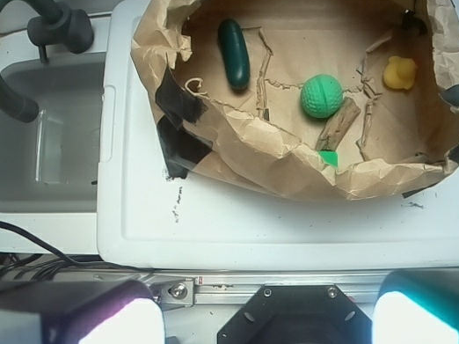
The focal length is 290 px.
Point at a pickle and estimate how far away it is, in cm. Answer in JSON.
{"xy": [234, 54], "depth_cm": 27.9}
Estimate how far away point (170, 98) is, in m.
0.175
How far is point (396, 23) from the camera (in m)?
0.295
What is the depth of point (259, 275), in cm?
28.2
